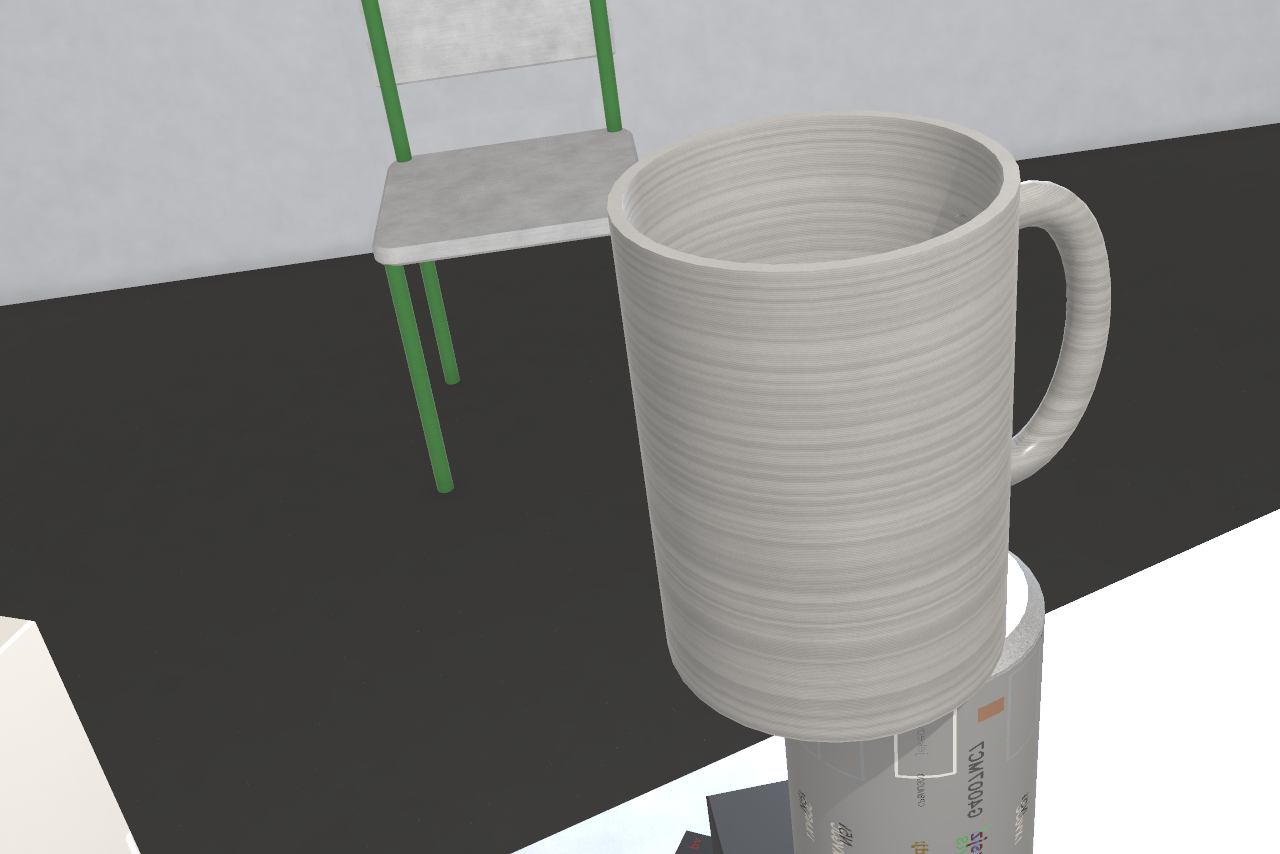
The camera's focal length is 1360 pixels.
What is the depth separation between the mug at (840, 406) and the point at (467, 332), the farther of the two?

2.60 m

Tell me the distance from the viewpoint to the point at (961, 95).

3.19 m

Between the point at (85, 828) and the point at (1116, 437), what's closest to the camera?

the point at (85, 828)

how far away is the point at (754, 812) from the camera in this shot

0.48 m

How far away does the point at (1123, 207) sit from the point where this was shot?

2.99 m

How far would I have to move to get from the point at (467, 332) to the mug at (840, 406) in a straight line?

2.63 m

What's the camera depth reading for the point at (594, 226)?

2.10 m

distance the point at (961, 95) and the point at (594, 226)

1.44 m

